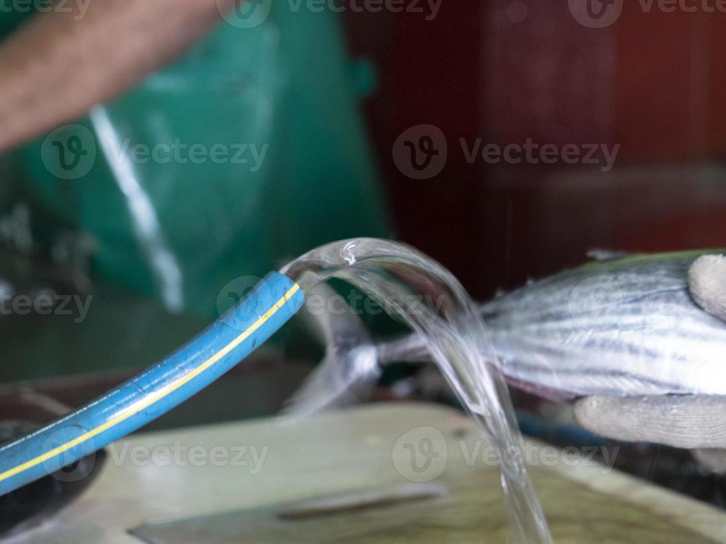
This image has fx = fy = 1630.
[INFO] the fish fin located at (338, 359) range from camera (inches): 45
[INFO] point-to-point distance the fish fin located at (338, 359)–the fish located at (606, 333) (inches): 8
